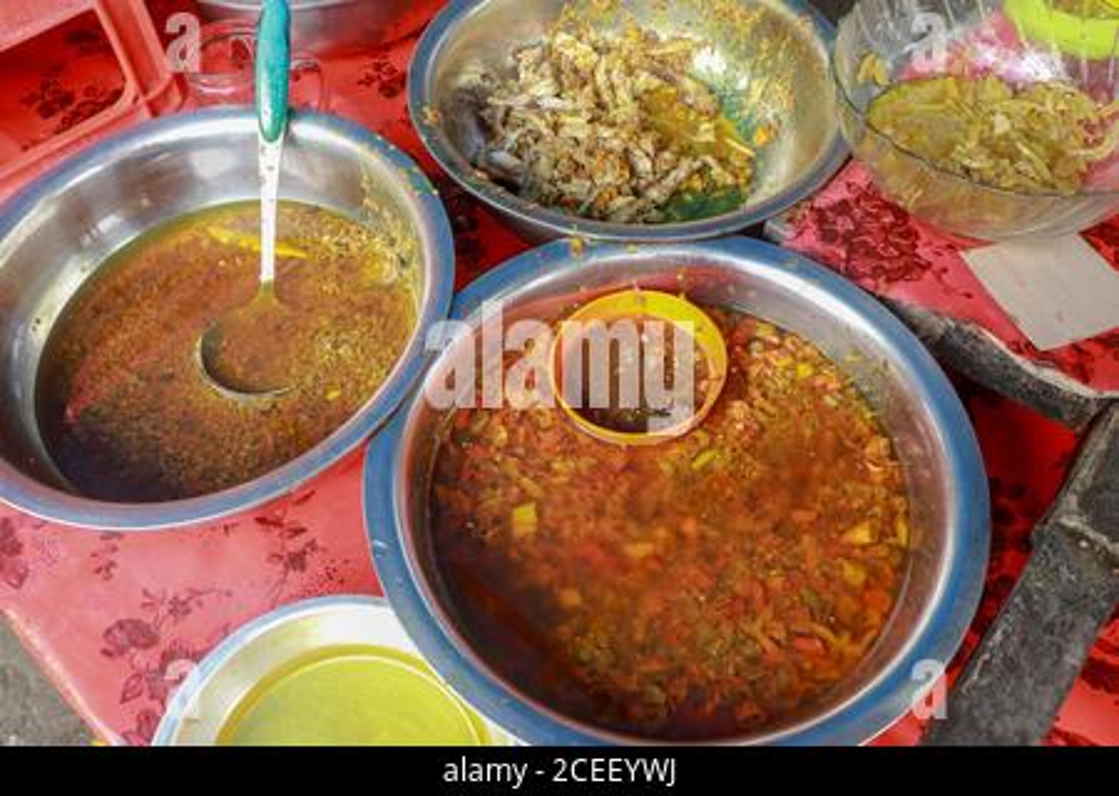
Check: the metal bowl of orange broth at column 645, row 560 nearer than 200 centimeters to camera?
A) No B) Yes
B)
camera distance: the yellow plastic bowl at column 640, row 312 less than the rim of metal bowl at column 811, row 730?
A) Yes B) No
B)
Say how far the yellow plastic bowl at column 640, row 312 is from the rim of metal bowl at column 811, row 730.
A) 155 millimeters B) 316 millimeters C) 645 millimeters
B)
